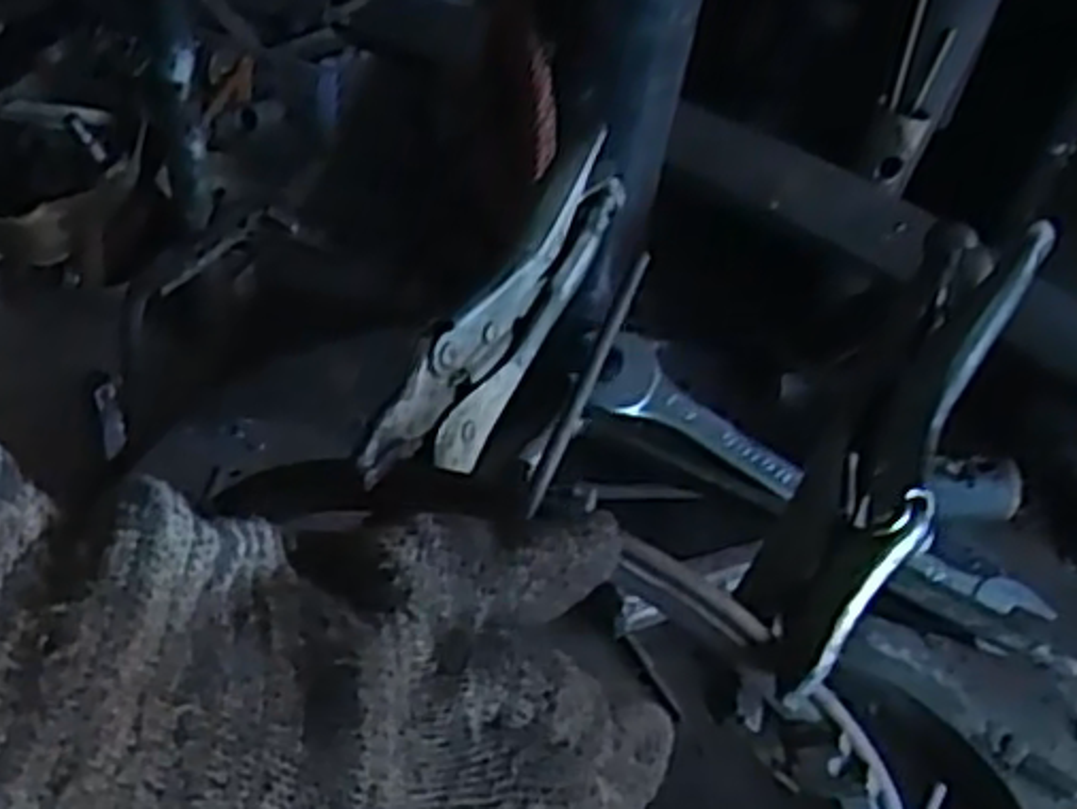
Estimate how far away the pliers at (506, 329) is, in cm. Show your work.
Edges: (598, 125), (372, 486)
True size across the line of sight ≈ 13.6 cm
Size in pixels = √((598 − 372)² + (486 − 125)²) = 426 px
Focal length ≈ 1290 px
Depth = focal length × true size ÷ size in pixels = 1290 × 13.6 ÷ 426 = 41.2 cm
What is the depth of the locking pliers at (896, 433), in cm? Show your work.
Edges: (1050, 222), (779, 695)
True size across the line of sight ≈ 16.9 cm
Size in pixels = √((1050 − 779)² + (695 − 222)²) = 545 px
Depth = focal length × true size ÷ size in pixels = 1290 × 16.9 ÷ 545 = 40.0 cm
